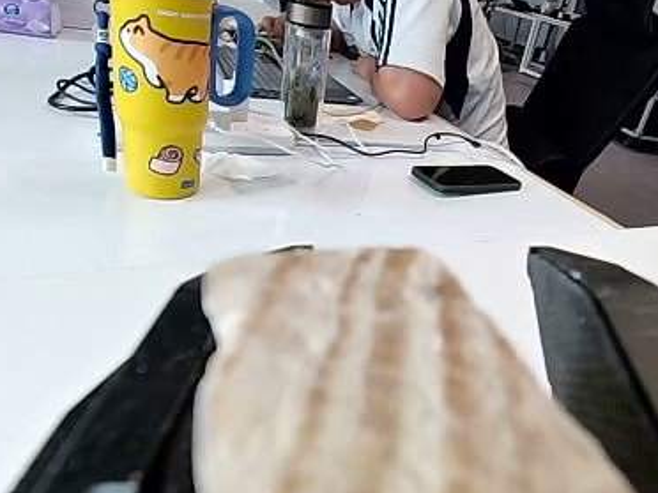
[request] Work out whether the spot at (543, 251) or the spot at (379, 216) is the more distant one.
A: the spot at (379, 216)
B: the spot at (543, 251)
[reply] A
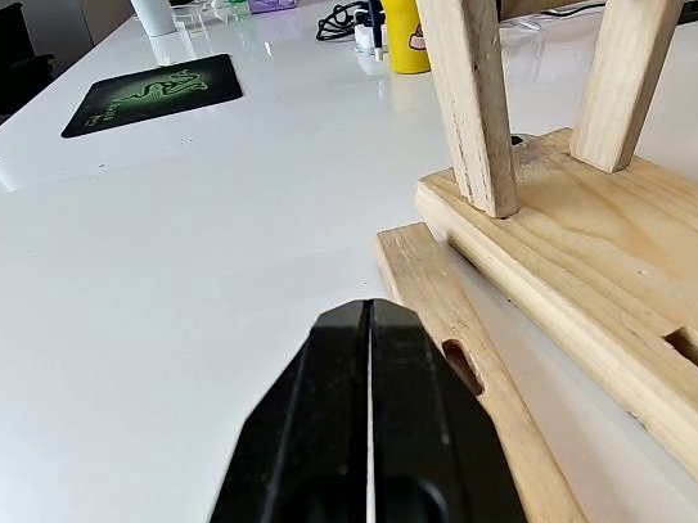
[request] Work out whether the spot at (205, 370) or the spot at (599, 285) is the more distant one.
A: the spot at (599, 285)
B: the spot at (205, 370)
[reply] B
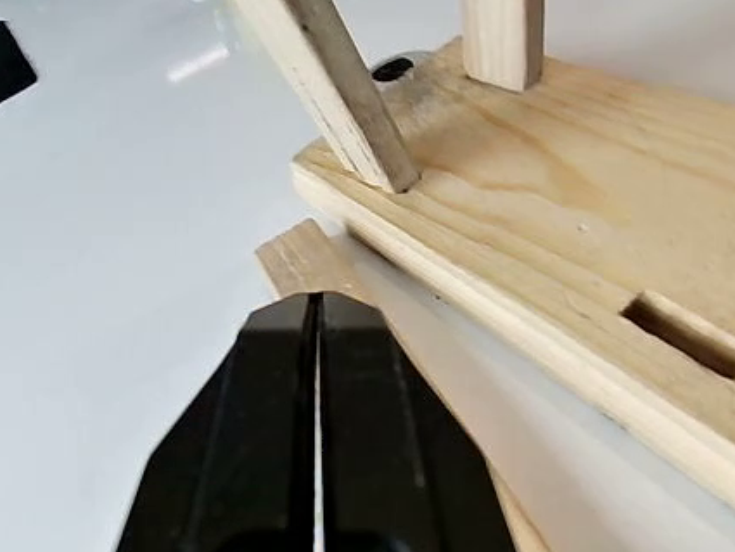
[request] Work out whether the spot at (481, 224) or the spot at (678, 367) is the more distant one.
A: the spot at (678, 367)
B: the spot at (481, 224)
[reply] B
